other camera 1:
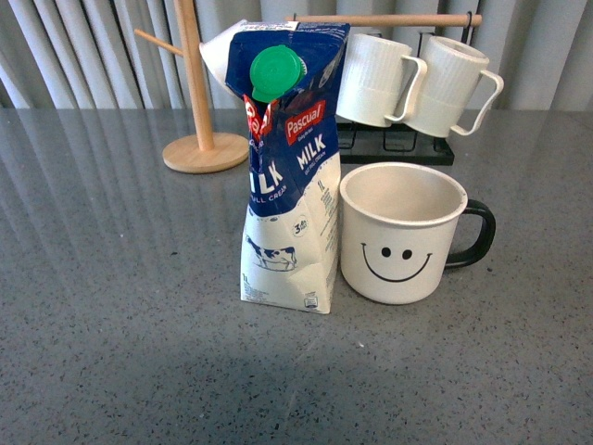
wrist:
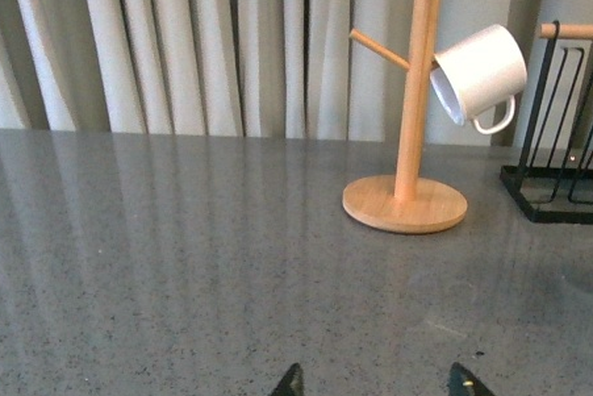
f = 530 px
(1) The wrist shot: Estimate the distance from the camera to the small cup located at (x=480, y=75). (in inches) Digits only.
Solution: 17.7
